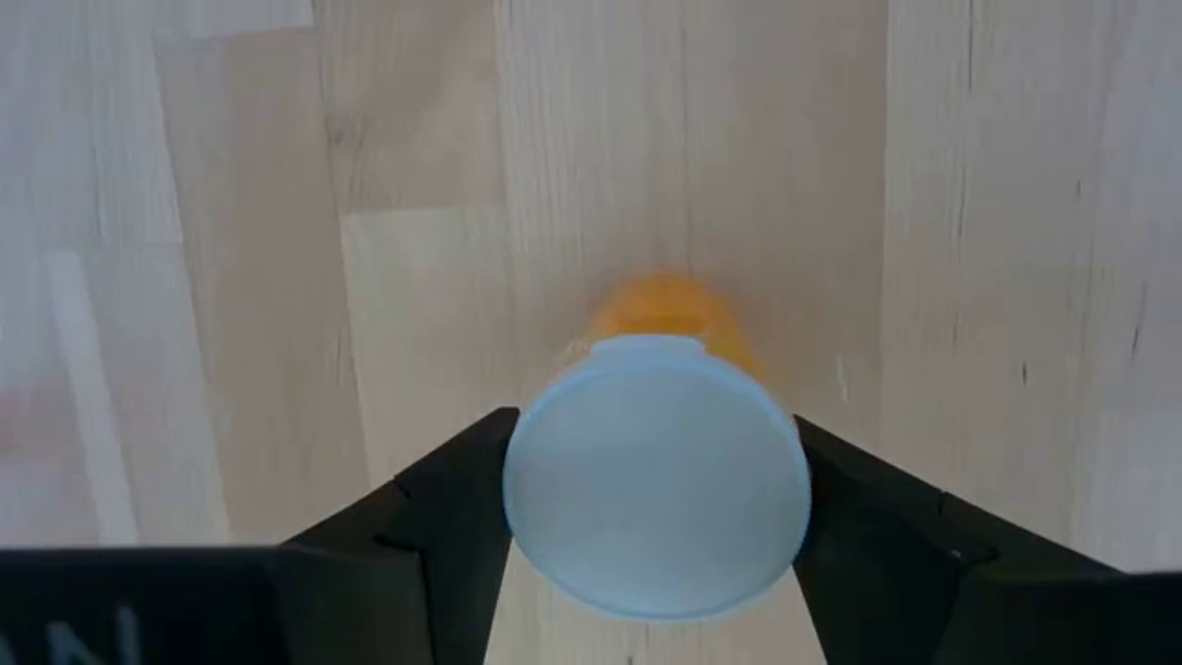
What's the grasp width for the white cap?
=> I'd say 1.7 inches.
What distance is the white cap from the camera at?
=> I'd estimate 3.4 inches.
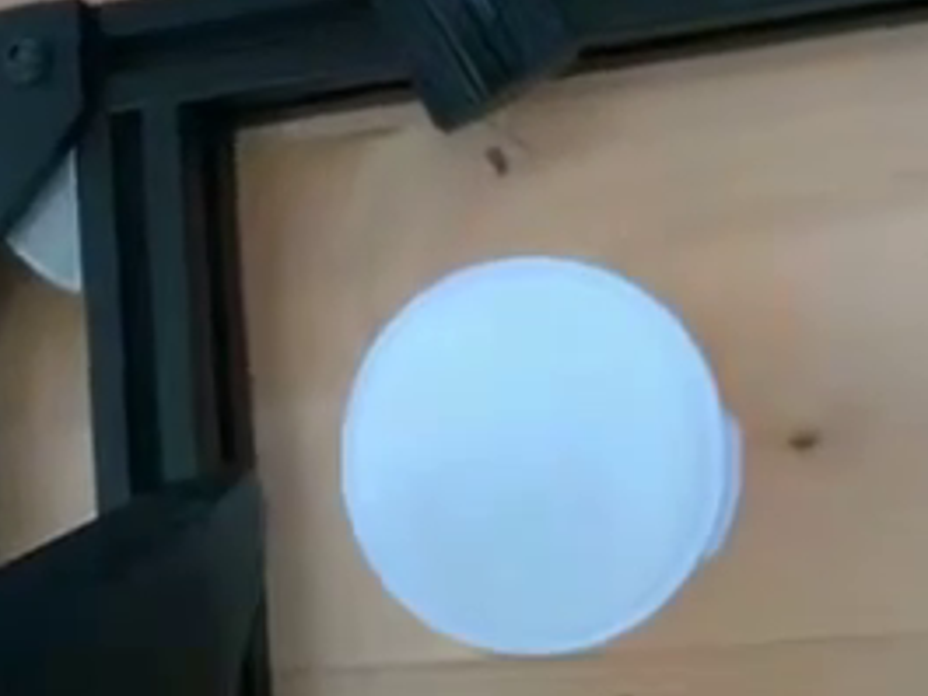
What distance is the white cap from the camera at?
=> I'd estimate 5.0 inches.
